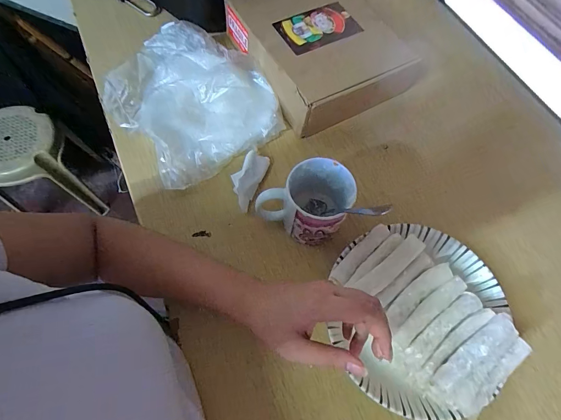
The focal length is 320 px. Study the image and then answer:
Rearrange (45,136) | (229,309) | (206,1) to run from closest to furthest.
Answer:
(229,309)
(206,1)
(45,136)

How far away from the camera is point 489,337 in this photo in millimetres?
328

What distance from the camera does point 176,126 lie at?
0.493 metres

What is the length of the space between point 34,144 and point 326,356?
135.1cm

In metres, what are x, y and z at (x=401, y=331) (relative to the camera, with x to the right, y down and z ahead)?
(0.129, 0.130, 0.344)

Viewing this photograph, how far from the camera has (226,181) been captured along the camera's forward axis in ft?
1.519

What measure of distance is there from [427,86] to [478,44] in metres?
0.175

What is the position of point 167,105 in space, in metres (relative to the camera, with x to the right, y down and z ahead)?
(-0.180, -0.167, 0.511)

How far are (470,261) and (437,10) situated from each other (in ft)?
1.798

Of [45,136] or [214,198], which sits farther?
[45,136]

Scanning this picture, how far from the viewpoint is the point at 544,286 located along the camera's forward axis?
1.400 feet

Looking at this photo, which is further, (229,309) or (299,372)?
(299,372)

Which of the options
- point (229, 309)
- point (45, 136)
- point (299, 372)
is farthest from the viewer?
point (45, 136)

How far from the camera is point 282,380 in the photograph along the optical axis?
1.209 feet

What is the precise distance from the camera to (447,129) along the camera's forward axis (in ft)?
1.758

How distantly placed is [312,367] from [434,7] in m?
0.726

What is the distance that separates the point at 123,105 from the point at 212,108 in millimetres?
141

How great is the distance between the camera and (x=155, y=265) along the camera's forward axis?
0.369 meters

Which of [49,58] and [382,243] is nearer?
[382,243]

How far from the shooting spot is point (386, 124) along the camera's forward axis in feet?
1.720

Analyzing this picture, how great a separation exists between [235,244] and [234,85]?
0.252 meters

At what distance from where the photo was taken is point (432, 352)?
0.338m

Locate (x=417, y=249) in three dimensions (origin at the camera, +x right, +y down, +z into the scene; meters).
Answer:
(0.163, 0.047, 0.382)
